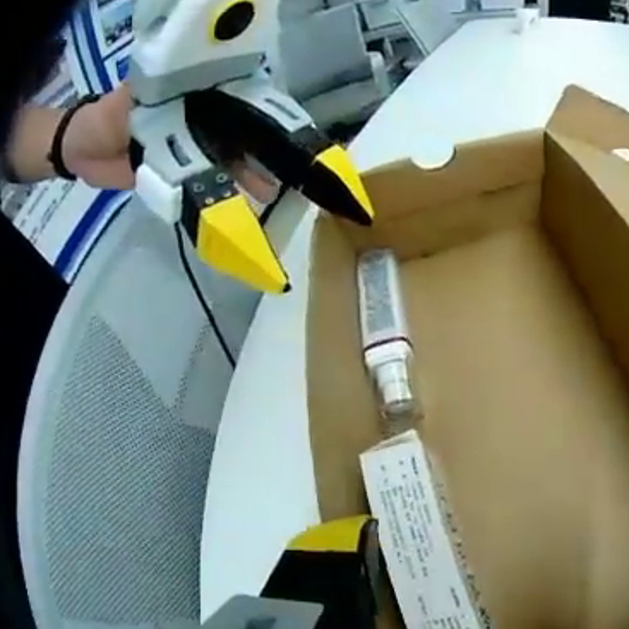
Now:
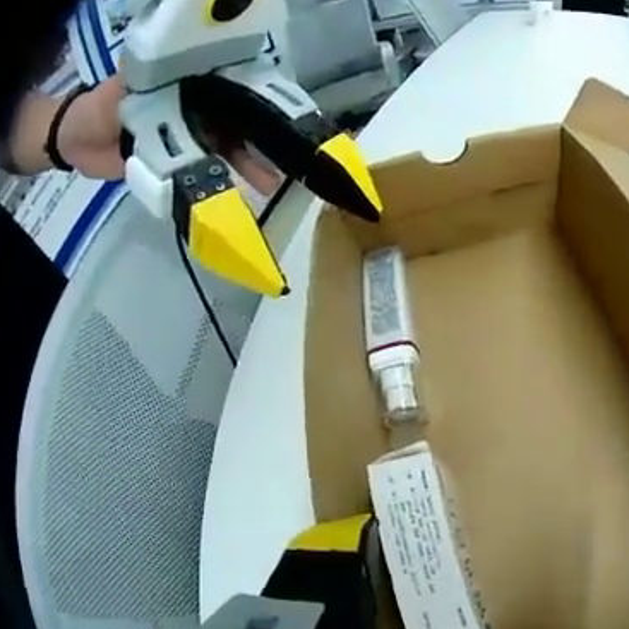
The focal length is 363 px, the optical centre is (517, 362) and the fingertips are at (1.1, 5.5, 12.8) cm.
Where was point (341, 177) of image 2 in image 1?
[336, 185]
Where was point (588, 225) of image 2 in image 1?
[572, 224]
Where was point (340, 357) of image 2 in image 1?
[337, 353]
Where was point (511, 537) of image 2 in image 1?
[506, 523]
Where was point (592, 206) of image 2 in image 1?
[574, 206]
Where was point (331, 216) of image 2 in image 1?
[326, 221]
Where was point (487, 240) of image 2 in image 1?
[476, 241]
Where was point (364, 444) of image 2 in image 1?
[362, 436]
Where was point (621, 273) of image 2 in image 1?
[604, 268]
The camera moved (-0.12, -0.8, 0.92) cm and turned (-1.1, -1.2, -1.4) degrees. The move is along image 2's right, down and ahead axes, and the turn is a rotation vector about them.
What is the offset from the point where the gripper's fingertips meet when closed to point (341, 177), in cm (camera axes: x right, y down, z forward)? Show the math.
Match in image 1: (336, 185)
Lens distortion: too large to triangulate
Depth by eye ~ 13.3 cm
Right of the camera ~ -7.9 cm
Down from the camera ~ -8.3 cm
From the fingertips = (right, down, depth) - fingertips = (-7.9, -8.3, 13.3) - (1.1, 5.5, 12.8) = (-9.0, -13.8, 0.5) cm
Between the fingers? no
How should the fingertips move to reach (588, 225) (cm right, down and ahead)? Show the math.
Match in image 1: (572, 224)
Lens distortion: small
With the camera's turn undone = (572, 224) rotated by (1.1, 1.2, 1.4) degrees = (584, 217)
Disparity in y = 217 - 225 = -8 px, too small to triangulate
Depth by eye ~ 20.6 cm
Right of the camera ~ 4.3 cm
Down from the camera ~ -8.3 cm
From the fingertips = (right, down, depth) - fingertips = (4.3, -8.3, 20.6) - (1.1, 5.5, 12.8) = (3.2, -13.8, 7.8) cm
Between the fingers? no
